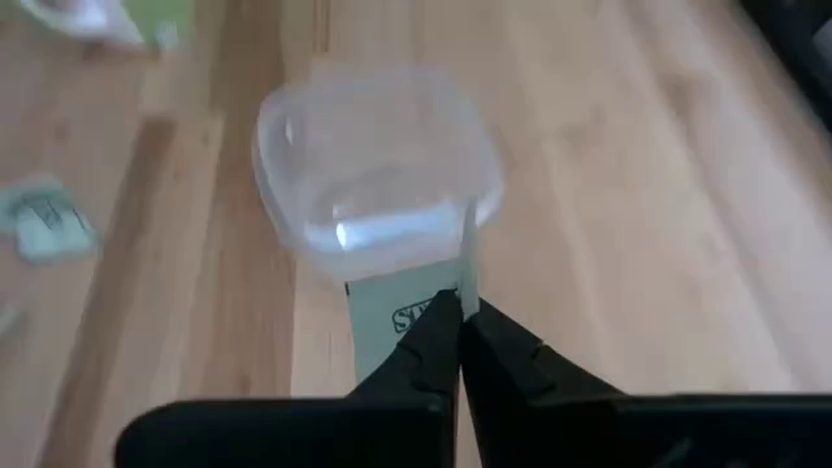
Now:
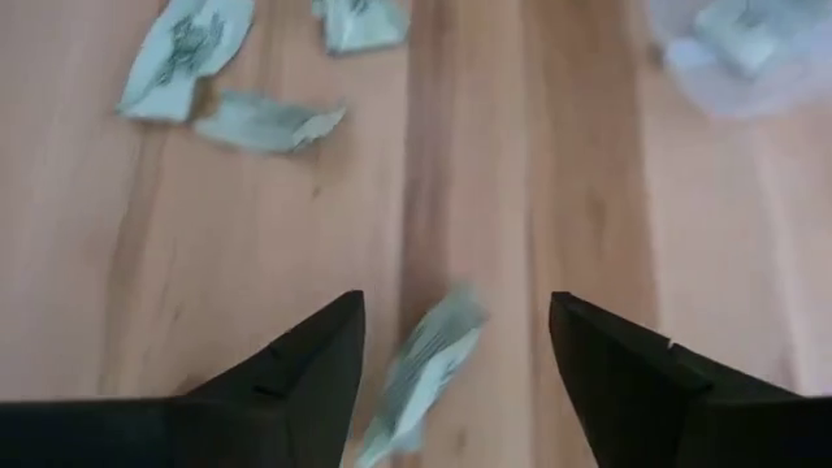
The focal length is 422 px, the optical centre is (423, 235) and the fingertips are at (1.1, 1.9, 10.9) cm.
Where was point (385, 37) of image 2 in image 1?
[77, 244]
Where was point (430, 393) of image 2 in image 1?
out of view
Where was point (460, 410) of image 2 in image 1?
out of view
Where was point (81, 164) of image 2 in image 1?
out of view
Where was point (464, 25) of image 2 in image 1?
[154, 228]
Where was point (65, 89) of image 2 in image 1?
out of view
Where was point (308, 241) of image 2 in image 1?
out of view
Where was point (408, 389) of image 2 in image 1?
out of view
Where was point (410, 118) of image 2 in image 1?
[85, 313]
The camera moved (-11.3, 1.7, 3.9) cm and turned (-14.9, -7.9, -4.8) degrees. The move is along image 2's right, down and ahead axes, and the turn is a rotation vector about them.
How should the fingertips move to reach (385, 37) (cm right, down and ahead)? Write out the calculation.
In image 1: (77, 244)
Lens distortion: small
Corrected for the turn = (77, 244) rotated by (14.9, 7.9, 4.8) degrees = (160, 111)
Disparity in x = 160 - 385 = -225 px
Pixels from centre = 160 - 423 = -263 px
Depth = (focal length × move right - pixels from centre × move ahead) / disparity = (422 × (-11.3) - (-263) × 3.9) / (-225) = (-4768.6 - (-1025.7)) / (-225) = -3742.9 / (-225) = 16.6 cm
Right of the camera = (x - centre x) × depth / focal length = (385 - 423) × 16.6 / 422 = -1.5 cm
Down from the camera = (y - centre y) × depth / focal length = (37 - 235) × 16.6 / 422 = -7.8 cm
Offset = (right, down, depth) - fingertips = (-1.5, -7.8, 16.6) - (1.1, 1.9, 10.9) = (-2.6, -9.7, 5.7) cm
Would the fingertips close on that exact spot? no
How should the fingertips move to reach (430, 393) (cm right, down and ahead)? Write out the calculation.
In image 1: out of view, so can't triangulate
Estimated depth ≈ 12.7 cm
Right of the camera = (x - centre x) × depth / focal length = (430 - 423) × 12.7 / 422 = 0.2 cm
Down from the camera = (y - centre y) × depth / focal length = (393 - 235) × 12.7 / 422 = 4.8 cm
Offset = (right, down, depth) - fingertips = (0.2, 4.8, 12.7) - (1.1, 1.9, 10.9) = (-0.9, 2.9, 1.8) cm
Would the fingertips close on that exact spot? no
